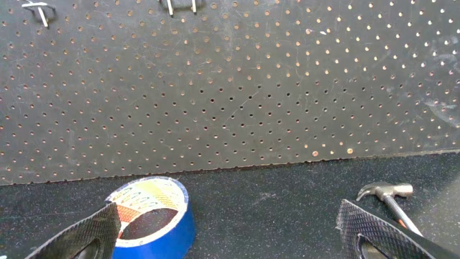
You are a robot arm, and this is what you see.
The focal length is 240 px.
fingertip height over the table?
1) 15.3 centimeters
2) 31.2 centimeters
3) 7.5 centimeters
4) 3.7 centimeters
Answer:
1
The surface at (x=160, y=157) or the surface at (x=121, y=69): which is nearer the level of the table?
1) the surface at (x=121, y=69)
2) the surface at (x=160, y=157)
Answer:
2
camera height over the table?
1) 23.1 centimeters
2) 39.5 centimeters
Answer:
1
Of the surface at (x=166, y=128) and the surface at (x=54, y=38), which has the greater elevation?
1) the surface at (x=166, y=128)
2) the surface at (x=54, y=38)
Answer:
2
